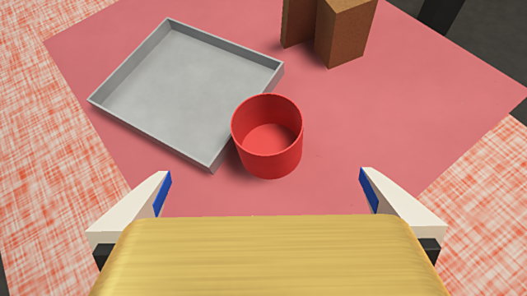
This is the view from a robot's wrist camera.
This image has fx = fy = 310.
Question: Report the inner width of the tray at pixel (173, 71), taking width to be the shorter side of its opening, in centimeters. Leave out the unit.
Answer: 16.1

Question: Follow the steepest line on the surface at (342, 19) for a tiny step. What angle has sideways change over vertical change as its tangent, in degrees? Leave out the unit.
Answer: 0

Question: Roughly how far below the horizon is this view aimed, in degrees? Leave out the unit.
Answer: 63

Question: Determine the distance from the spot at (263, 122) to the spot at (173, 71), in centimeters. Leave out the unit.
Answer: 15.8

